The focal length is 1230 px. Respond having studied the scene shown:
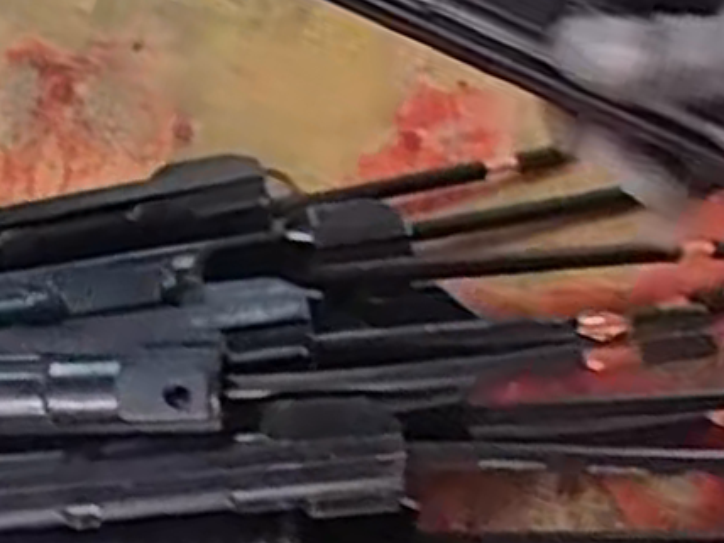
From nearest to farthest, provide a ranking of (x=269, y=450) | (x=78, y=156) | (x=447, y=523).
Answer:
(x=269, y=450) → (x=447, y=523) → (x=78, y=156)

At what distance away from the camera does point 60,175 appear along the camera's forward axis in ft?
1.690

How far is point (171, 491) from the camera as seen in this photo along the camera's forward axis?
0.365 metres

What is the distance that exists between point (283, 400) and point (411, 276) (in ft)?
0.340

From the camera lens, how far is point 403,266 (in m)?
0.463

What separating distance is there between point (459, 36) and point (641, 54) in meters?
0.050

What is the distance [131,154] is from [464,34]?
0.215 meters

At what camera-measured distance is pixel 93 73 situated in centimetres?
54.2

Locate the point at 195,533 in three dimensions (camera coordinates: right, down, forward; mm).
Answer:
(-53, 84, 386)

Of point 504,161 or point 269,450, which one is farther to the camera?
point 504,161

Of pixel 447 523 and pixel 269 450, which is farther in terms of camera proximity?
pixel 447 523

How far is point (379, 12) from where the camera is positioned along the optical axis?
1.148 ft

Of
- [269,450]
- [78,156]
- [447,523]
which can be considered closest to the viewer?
[269,450]

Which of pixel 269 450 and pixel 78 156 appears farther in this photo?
pixel 78 156

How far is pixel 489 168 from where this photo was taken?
533 mm

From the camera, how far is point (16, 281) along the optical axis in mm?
435

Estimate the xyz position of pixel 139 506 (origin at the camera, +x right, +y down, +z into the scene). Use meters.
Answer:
(-0.068, 0.072, 0.367)

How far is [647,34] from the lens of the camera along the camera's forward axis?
33.5 centimetres

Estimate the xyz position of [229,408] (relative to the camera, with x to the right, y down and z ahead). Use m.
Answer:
(-0.041, 0.043, 0.377)

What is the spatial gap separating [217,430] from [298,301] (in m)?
0.064

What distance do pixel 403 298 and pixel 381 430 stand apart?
0.094m

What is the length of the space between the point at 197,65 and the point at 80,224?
0.120 m

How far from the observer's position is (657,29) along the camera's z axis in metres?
0.336
